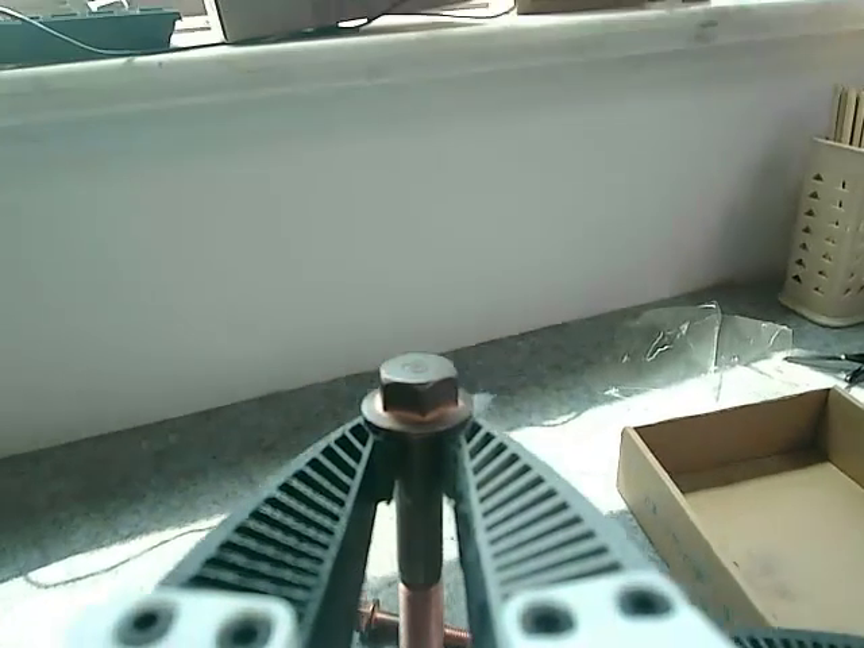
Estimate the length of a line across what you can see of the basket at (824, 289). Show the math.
Real size ≈ 16.3 cm
Edges: (822, 139), (822, 323)
Size in pixels = 323 − 139 = 184 px
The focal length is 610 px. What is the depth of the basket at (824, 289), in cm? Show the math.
Distance from the camera = focal length × real size / size in pixels = 610 × 16.3 / 184 = 54.0 cm
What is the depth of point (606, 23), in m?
0.443
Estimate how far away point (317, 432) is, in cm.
47.5
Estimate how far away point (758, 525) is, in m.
0.365
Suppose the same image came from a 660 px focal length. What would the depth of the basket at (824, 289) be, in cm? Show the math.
Distance from the camera = focal length × real size / size in pixels = 660 × 16.3 / 184 = 58.5 cm
